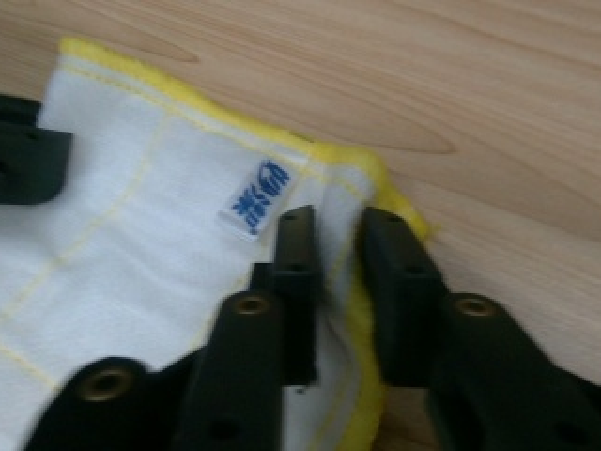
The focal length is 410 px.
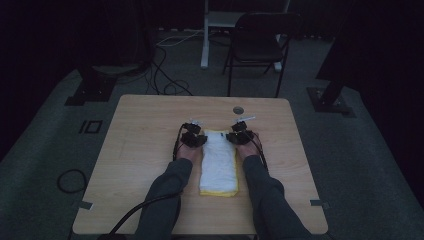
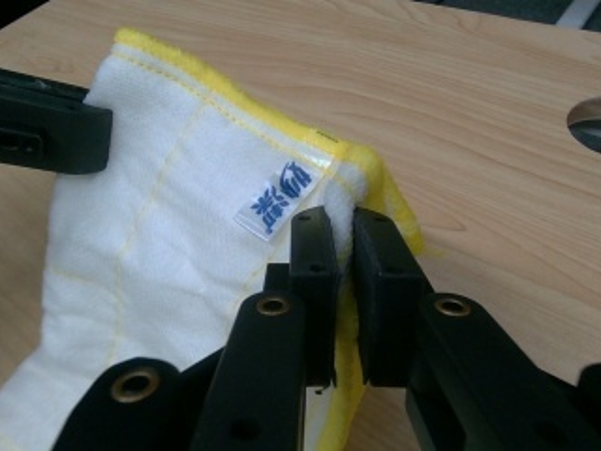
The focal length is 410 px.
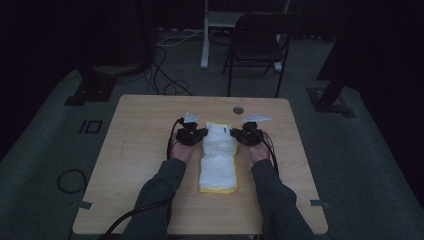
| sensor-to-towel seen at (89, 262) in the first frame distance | 104 millimeters |
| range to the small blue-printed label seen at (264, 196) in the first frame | 102 millimeters |
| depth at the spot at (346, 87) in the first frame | 140 millimeters |
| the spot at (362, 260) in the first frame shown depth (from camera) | 91 millimeters |
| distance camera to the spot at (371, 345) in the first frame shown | 83 millimeters |
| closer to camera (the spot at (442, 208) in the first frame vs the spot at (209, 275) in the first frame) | the spot at (209, 275) in the first frame |
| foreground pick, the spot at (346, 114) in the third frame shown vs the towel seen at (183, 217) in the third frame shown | the towel seen at (183, 217) in the third frame shown |
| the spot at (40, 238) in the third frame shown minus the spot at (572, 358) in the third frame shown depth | 84 millimeters |
